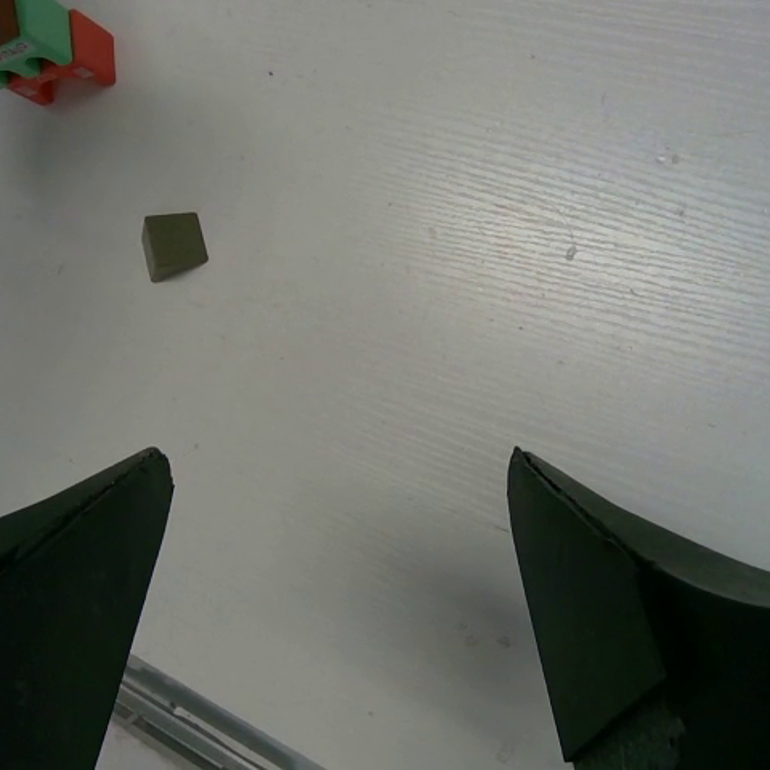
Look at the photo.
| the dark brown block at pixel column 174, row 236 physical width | 3.2 cm |
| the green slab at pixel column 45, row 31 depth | 32.3 cm |
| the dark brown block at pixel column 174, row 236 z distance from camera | 34.1 cm |
